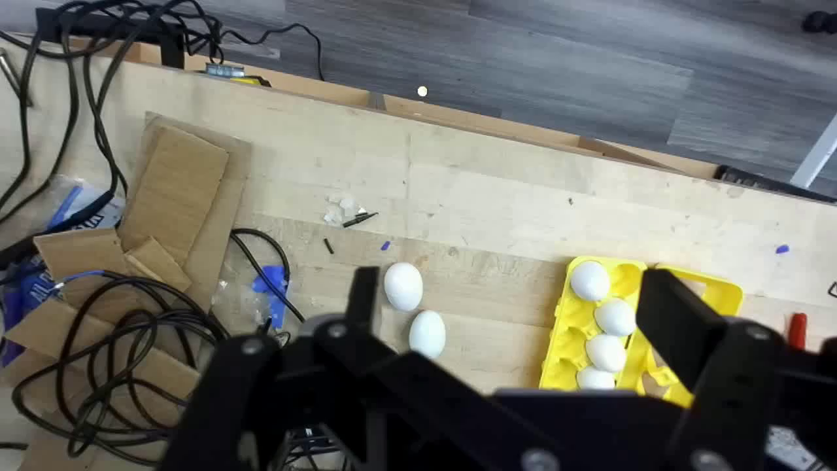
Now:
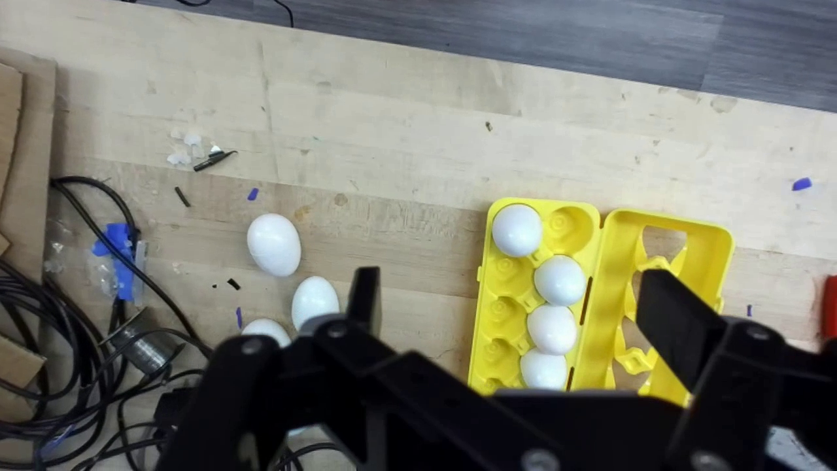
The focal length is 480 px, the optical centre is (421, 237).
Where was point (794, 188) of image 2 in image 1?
[776, 252]
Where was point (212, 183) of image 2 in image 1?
[354, 236]
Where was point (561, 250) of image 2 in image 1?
[616, 293]
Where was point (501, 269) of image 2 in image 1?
[571, 307]
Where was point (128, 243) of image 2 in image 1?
[284, 282]
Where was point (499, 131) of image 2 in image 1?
[578, 205]
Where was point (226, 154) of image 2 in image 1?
[370, 215]
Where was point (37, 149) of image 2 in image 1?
[226, 209]
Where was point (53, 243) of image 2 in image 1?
[221, 281]
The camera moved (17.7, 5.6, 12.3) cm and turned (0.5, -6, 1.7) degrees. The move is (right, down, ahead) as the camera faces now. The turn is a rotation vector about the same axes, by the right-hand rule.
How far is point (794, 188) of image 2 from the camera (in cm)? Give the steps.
In image 1: (776, 252)
Lens distortion: small
Corrected for the turn = (776, 252) rotated by (-0.5, 6, -1.7) degrees = (861, 245)
Parallax in x = 861 - 794 = 67 px
Pixels from centre = 861 - 421 = 440 px
Depth = (focal length × move right - pixels from centre × move ahead) / parallax = (480 × 17.7 - 440 × 12.3) / 67 = (8496 - 5412) / 67 = 3084 / 67 = 46.0 cm
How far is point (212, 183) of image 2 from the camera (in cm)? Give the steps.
In image 1: (354, 236)
Lens distortion: small
Corrected for the turn = (354, 236) rotated by (-0.5, 6, -1.7) degrees = (405, 241)
Parallax in x = 405 - 212 = 193 px
Pixels from centre = 405 - 421 = -16 px
Depth = (focal length × move right - pixels from centre × move ahead) / parallax = (480 × 17.7 - (-16) × 12.3) / 193 = (8496 - (-196.8)) / 193 = 8692.8 / 193 = 45.0 cm
